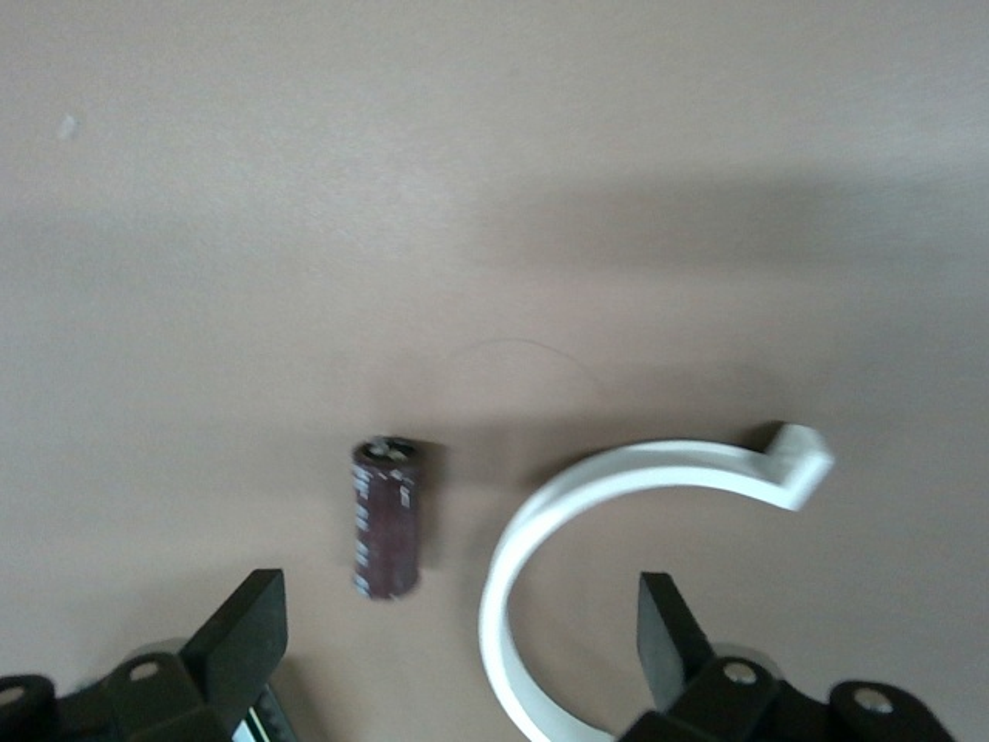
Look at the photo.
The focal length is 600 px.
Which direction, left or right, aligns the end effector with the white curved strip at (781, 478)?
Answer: right
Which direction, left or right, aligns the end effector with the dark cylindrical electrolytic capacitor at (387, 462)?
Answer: left
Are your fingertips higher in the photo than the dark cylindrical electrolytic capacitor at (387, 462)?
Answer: no
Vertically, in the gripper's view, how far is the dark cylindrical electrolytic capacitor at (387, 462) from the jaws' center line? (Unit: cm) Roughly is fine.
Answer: up 2cm
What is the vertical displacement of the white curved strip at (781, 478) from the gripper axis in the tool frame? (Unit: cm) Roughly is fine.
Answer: up 2cm
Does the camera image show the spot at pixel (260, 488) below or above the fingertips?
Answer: above
